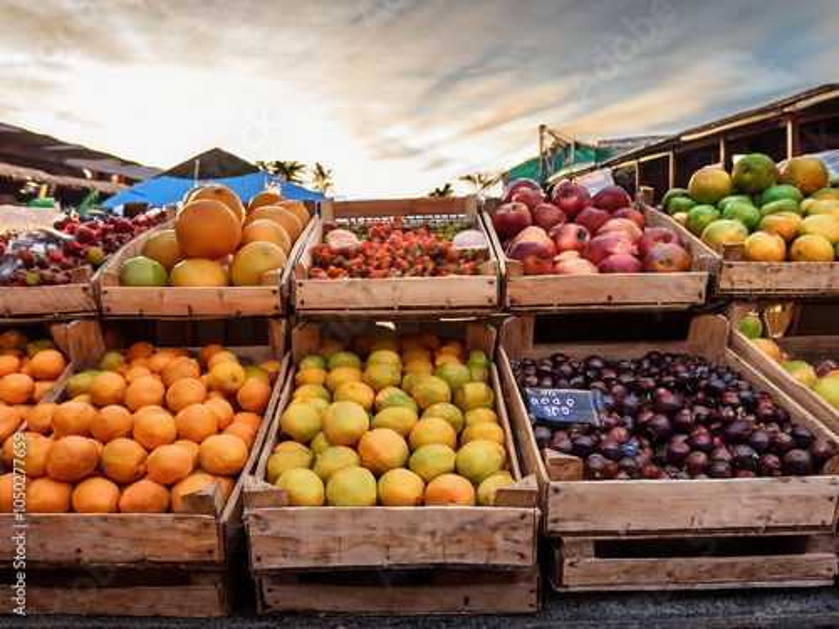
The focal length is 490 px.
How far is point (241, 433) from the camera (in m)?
2.195
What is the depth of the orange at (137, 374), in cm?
240.2
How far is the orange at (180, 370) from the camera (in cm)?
243.0
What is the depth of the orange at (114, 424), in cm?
205.1
